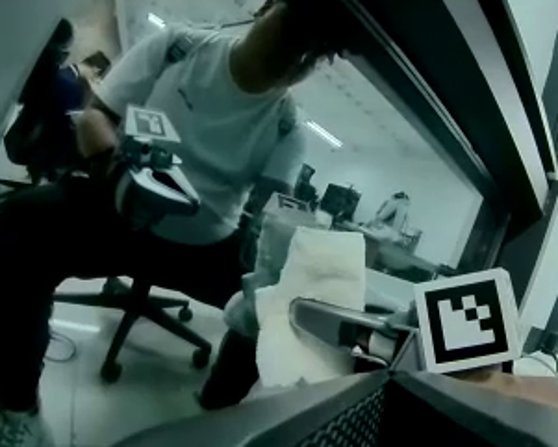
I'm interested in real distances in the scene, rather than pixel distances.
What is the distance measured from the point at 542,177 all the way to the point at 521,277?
9.35 inches

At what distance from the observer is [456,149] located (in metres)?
0.41

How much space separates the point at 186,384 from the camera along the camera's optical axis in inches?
37.90

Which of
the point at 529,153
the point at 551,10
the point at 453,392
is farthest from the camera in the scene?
the point at 551,10

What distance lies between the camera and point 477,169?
428mm

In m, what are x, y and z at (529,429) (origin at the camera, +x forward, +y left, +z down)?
(0.039, -0.055, 0.052)

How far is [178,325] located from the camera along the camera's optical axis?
1.10 m

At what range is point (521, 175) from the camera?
1.155 feet

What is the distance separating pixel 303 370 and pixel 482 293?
171 mm

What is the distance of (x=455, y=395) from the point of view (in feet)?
0.22

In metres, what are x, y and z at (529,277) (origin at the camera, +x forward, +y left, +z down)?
(0.438, -0.535, 0.120)

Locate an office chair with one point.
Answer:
(130, 306)

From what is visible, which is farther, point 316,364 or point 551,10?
point 551,10

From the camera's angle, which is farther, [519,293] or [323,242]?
[519,293]

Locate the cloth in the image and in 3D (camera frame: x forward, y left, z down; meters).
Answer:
(325, 264), at (0.262, -0.042, 0.038)

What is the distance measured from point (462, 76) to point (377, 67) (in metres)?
0.11

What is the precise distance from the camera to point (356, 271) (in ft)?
0.84

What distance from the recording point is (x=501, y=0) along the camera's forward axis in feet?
0.64

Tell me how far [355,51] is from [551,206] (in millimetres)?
550
